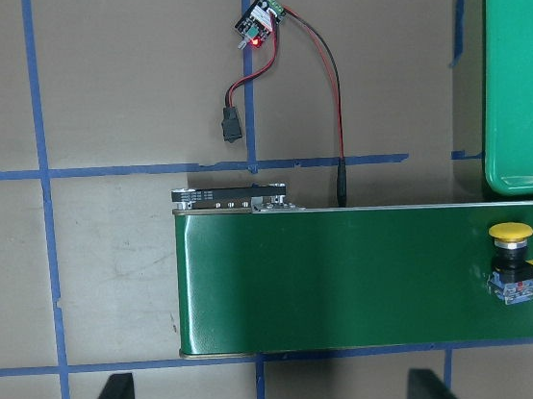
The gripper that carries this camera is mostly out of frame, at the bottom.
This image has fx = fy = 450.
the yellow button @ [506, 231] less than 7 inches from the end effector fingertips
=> no
